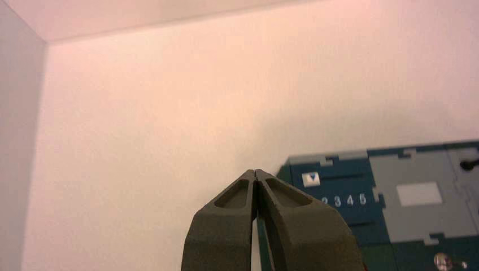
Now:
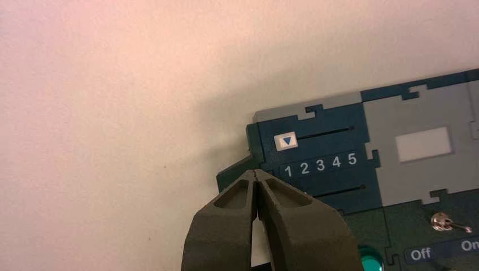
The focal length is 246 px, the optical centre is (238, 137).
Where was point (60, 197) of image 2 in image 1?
[111, 218]
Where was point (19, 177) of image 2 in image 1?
[83, 197]
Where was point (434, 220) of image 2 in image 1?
[436, 259]
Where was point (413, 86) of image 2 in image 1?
[406, 148]
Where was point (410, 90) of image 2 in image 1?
[404, 150]
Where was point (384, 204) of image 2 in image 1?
[391, 240]
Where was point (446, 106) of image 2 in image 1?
[433, 167]
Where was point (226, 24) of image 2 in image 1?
[265, 100]
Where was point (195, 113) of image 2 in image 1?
[235, 161]
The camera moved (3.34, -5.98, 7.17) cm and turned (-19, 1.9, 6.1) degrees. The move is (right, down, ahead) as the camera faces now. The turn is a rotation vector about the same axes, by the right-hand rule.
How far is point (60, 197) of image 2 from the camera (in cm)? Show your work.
Same point in image 1: (111, 218)
Lens distortion: small
Corrected for the turn = (111, 218) rotated by (19, -1.9, -6.1) degrees = (113, 147)
Parallax in x = 113 - 60 = 53 px
Pixels from centre = 113 - 238 = -125 px
Depth = (focal length * move right - pixels from centre * move ahead) / parallax = (246 * 3.34 - (-125) * 7.17) / 53 = (821.64 - (-896.25)) / 53 = 1717.89 / 53 = 32.4 cm
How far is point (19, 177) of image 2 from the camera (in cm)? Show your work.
Same point in image 1: (83, 197)
Lens distortion: small
Corrected for the turn = (83, 197) rotated by (19, -1.9, -6.1) degrees = (80, 131)
Parallax in x = 80 - 19 = 61 px
Pixels from centre = 80 - 238 = -158 px
Depth = (focal length * move right - pixels from centre * move ahead) / parallax = (246 * 3.34 - (-158) * 7.17) / 61 = (821.64 - (-1132.86)) / 61 = 1954.5 / 61 = 32.0 cm
